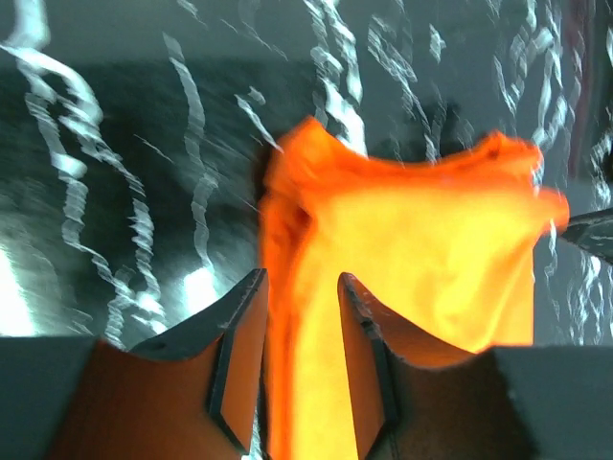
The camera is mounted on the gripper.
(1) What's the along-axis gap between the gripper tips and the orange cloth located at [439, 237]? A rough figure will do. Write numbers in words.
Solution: Six centimetres
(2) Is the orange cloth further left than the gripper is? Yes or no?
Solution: No
